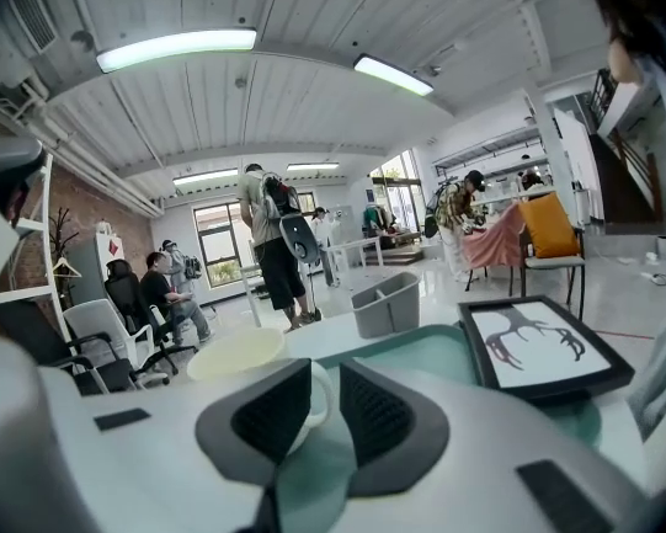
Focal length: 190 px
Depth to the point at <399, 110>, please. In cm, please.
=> about 263.1 cm
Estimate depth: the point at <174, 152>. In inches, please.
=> about 83.7 in
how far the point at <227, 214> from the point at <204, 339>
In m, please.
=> about 3.431 m
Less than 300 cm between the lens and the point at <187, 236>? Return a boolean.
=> false
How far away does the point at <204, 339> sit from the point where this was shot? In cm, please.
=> about 212.3 cm
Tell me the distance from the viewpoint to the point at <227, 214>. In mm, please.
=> about 4359 mm
